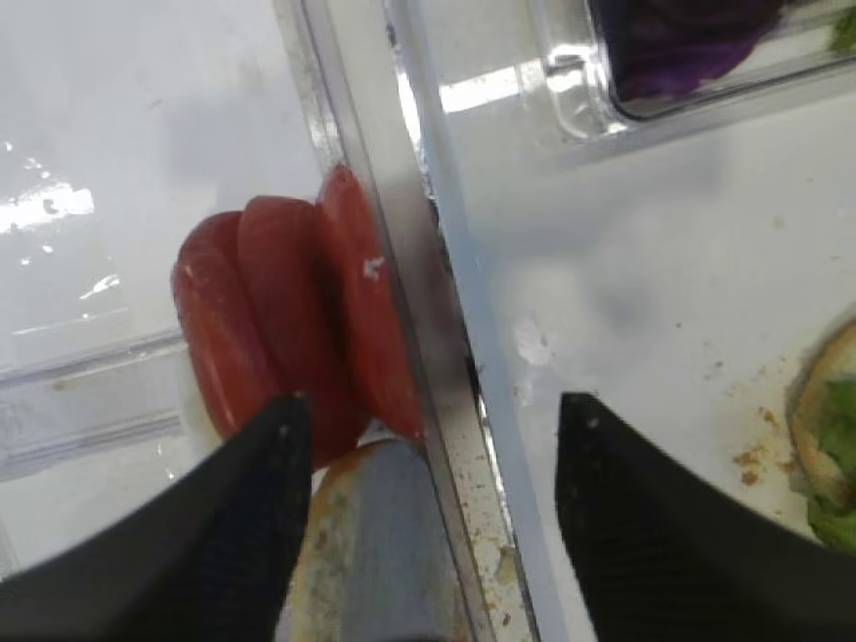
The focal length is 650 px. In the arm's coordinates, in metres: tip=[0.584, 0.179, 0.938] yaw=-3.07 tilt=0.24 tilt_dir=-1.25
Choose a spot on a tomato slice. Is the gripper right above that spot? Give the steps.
Tomato slice: pixel (381, 375)
Spot straight below the gripper: (448, 327)
Offset right in the image ≈ -0.016 m
Offset up in the image ≈ -0.002 m
Image right, in the arm's axes = (cos(yaw), sin(yaw)) = (cos(-3.07), sin(-3.07)) = (-0.997, -0.072)
Image up, in the arm's axes = (-sin(yaw), cos(yaw)) = (0.072, -0.997)
Move = offset right × image right + offset up × image up = -0.016 × (-0.997, -0.072) + (-0.002) × (0.072, -0.997) = (0.016, 0.003) m
Target = tip + move = (0.584, 0.179) + (0.016, 0.003) = (0.600, 0.182) m
Distance to move = √(0.016² + 0.003²) = 0.016 m
Lined up (within 0.02 m)? 0.016 < 0.02, so yes
